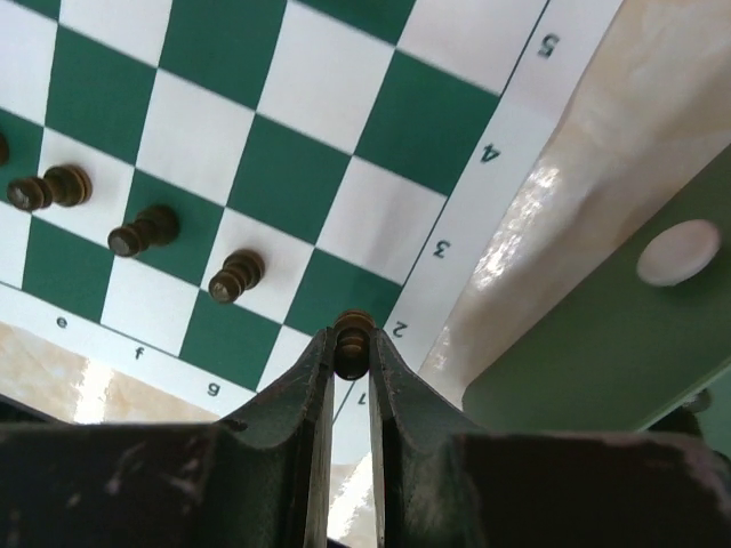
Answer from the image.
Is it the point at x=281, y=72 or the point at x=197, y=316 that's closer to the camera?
point at x=281, y=72

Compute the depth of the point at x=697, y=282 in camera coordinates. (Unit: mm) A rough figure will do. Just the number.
118

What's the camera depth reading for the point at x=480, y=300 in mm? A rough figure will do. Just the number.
173

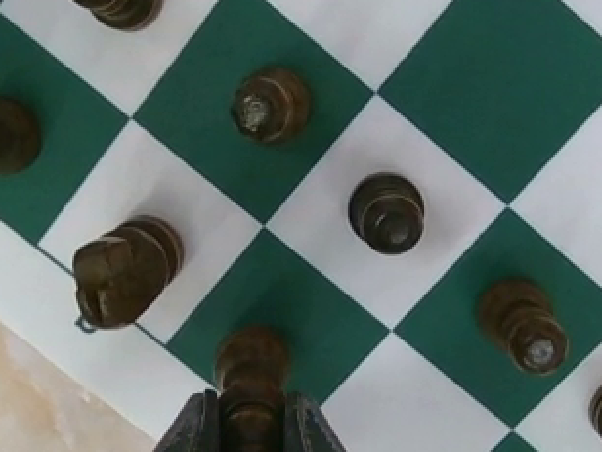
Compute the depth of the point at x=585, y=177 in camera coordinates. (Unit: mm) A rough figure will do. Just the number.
166

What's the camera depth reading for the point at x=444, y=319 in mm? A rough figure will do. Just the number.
172

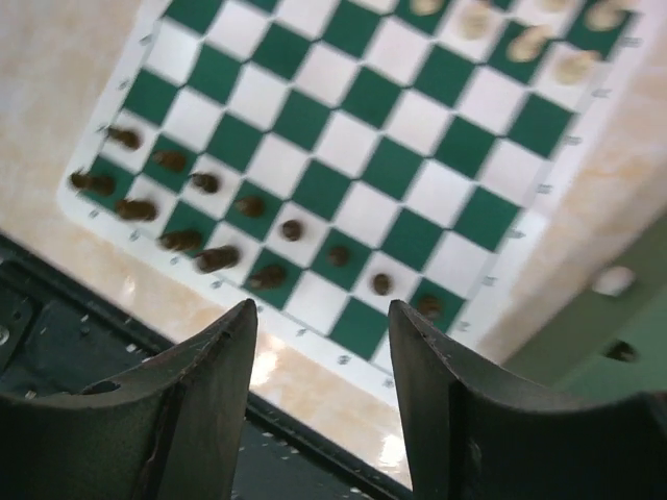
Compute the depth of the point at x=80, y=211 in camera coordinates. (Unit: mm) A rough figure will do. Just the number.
317

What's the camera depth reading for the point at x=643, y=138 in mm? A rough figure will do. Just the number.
273

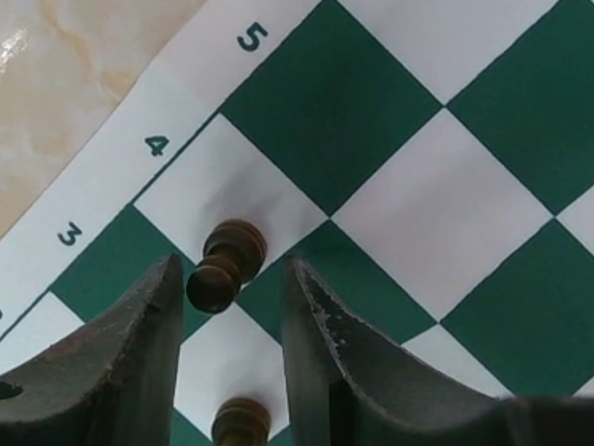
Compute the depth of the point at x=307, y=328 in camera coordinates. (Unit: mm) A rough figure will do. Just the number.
103

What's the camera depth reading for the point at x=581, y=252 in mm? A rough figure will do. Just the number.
154

